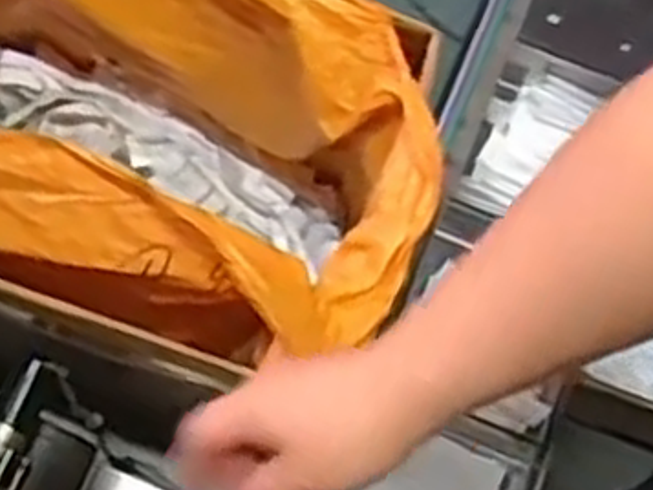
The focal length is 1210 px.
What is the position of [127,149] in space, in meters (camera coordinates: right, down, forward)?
(-0.169, -0.081, 1.010)

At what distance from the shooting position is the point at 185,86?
3.000 feet

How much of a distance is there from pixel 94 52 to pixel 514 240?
65.5cm

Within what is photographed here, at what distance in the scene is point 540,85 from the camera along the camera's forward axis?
1.056m

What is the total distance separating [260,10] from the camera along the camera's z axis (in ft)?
2.661

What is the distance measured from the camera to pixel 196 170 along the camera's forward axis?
1.009 meters

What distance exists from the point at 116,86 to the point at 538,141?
1.182 ft

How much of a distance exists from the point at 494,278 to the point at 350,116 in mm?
363

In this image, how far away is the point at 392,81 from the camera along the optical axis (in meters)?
0.765

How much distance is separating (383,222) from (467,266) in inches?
10.22

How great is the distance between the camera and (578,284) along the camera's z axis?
0.450 metres

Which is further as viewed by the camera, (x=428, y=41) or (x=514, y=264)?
(x=428, y=41)

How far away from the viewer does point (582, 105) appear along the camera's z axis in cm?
102.5

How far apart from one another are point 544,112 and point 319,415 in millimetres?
569

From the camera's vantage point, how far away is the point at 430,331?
489 mm

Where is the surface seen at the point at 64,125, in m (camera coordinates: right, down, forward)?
(-0.221, -0.101, 1.004)

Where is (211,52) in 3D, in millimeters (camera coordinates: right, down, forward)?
(-85, -142, 880)

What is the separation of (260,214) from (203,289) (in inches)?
11.43

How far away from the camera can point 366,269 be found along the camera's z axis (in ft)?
2.403
